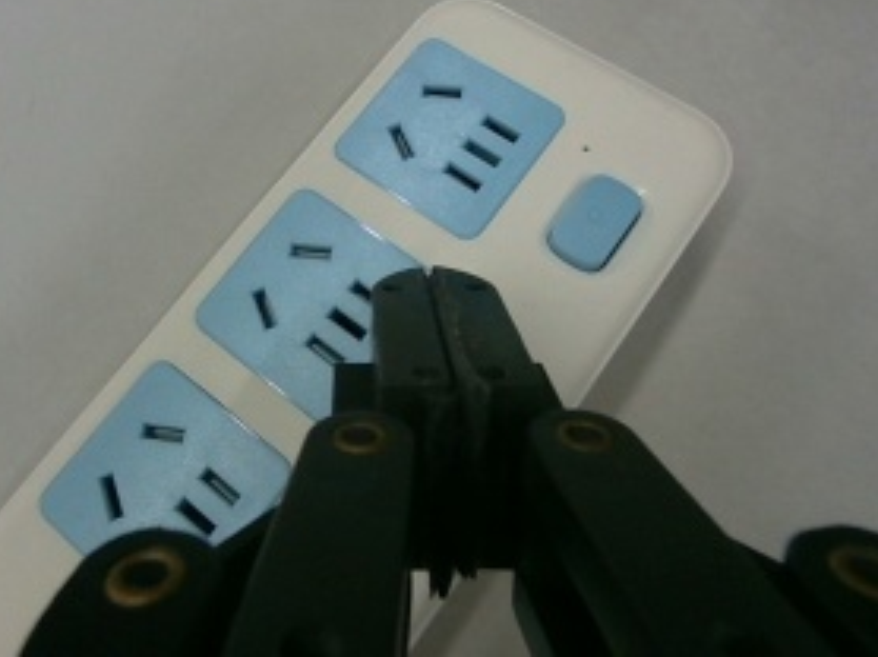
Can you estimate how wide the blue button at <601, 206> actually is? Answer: Approximately 1.2 cm.
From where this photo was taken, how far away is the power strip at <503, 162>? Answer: Approximately 13.2 cm.
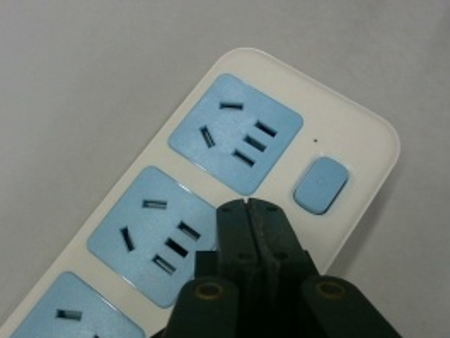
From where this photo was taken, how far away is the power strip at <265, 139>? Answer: Approximately 12.2 cm.
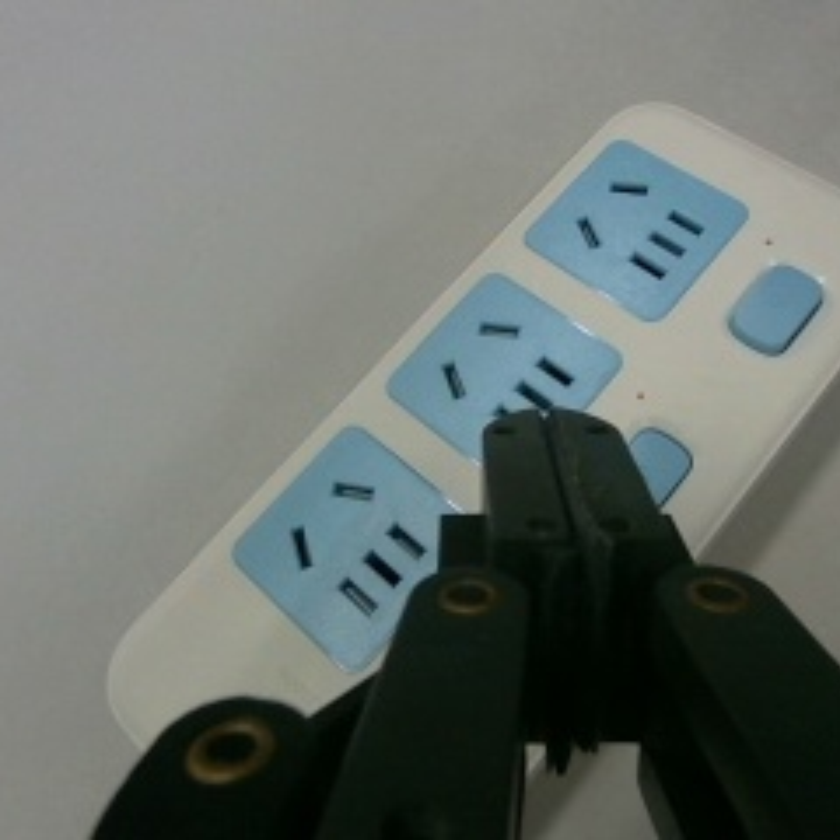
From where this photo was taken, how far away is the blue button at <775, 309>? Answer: Approximately 14.2 cm.
